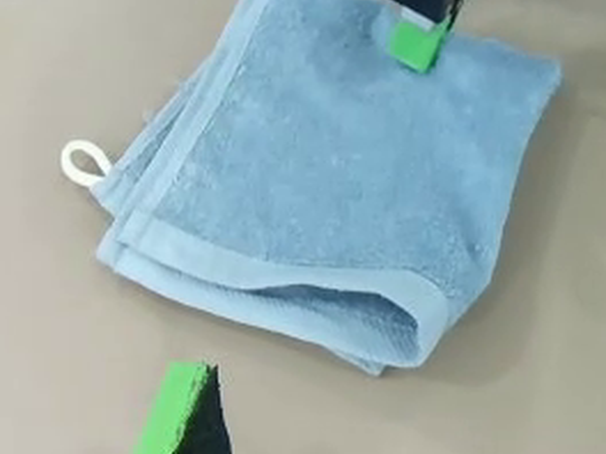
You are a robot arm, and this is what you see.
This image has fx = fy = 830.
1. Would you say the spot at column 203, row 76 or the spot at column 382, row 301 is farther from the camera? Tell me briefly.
Probably the spot at column 203, row 76.
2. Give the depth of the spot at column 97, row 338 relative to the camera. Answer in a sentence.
I'd estimate 38.0 centimetres.
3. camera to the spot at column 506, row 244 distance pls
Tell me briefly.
Estimated at 37.2 centimetres.
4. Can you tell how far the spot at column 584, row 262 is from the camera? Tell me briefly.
36.2 centimetres, roughly.
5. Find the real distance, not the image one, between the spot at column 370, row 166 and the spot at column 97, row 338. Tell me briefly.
15.2 centimetres or so.
